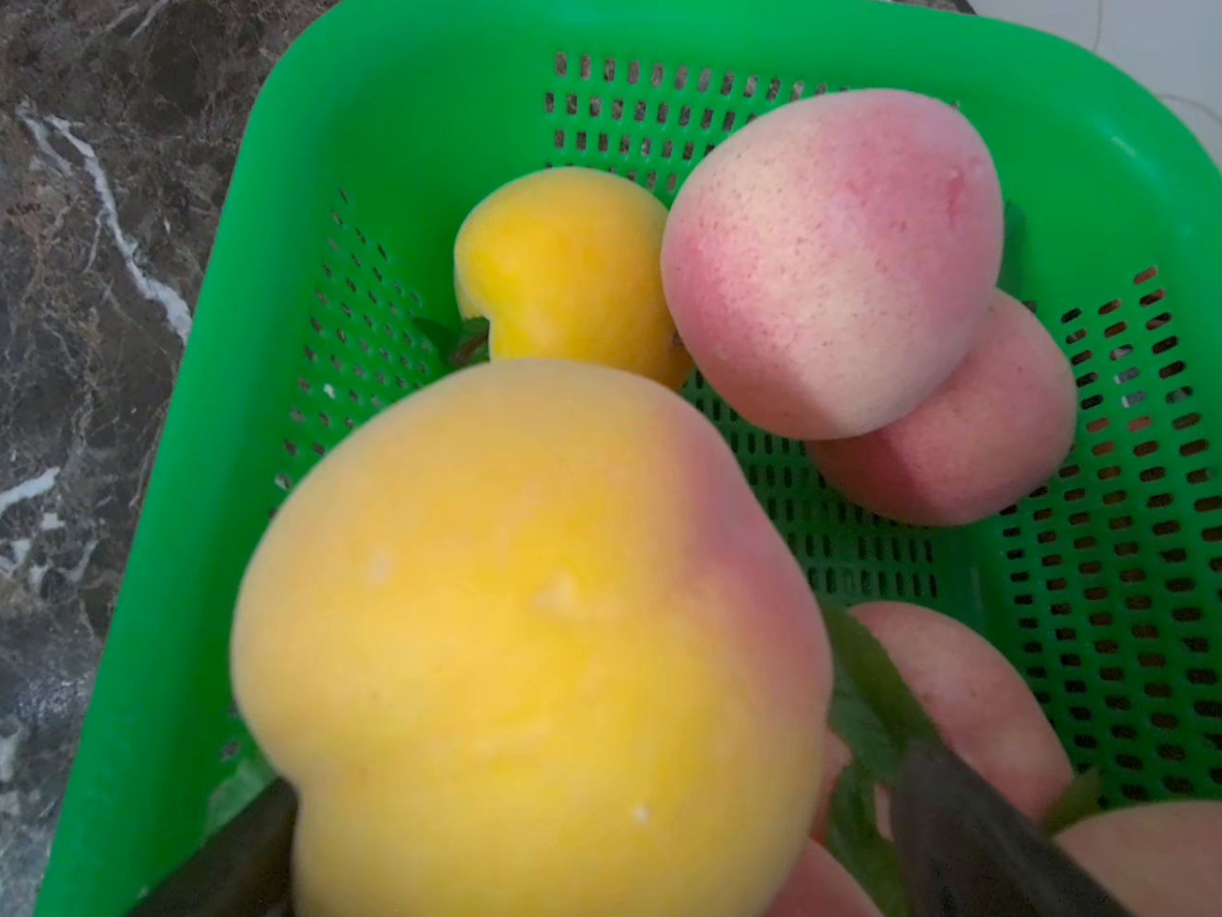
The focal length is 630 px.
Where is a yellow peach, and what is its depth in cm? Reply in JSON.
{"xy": [536, 667], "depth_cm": 6.4}
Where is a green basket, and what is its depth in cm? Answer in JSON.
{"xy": [1173, 588], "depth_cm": 17.3}
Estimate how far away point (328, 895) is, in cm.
6.7
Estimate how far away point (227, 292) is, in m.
0.132
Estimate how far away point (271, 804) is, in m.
0.079
